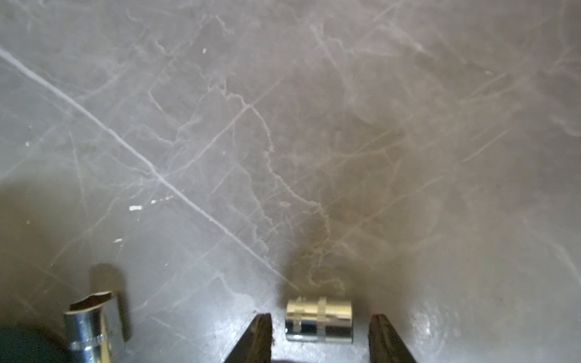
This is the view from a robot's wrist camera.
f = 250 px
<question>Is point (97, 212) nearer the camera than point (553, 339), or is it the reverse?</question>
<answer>Point (553, 339)</answer>
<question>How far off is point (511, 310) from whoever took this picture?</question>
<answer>8.8cm</answer>
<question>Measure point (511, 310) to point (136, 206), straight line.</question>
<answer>16.4cm</answer>
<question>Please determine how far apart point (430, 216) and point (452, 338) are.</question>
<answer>4.8cm</answer>
